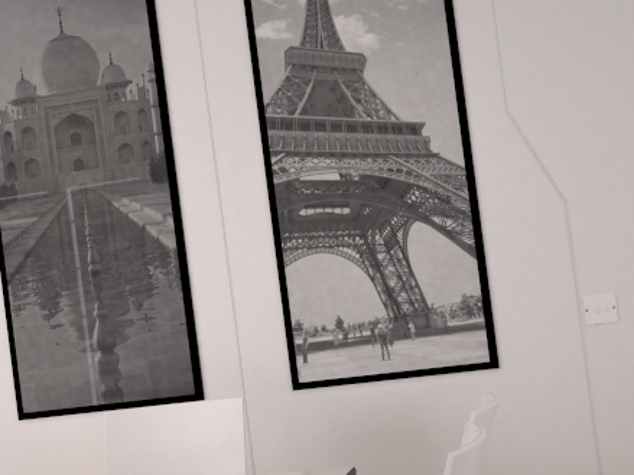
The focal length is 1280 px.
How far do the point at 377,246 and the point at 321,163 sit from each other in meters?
0.38

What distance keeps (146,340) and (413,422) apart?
1091 mm

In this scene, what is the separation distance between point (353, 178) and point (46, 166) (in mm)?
1238

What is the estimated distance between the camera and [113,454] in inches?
162

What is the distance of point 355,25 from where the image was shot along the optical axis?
4.88 meters

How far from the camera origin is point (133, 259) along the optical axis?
5.02 metres

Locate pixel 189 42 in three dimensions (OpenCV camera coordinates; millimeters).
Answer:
(-498, -760, 5016)

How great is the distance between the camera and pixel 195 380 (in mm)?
4973

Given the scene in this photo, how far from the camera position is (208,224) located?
4.99 metres

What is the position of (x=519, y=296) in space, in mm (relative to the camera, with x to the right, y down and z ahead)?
(744, 220, 4769)

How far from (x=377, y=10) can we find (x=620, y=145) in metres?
1.02

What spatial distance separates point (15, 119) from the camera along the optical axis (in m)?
5.13

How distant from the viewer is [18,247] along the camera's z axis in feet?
16.8

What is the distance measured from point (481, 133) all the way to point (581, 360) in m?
0.91

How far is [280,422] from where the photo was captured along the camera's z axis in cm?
492

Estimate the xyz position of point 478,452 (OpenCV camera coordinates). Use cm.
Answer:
(30, 40, 239)

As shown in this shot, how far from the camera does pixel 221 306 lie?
196 inches

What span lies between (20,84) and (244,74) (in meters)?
0.92
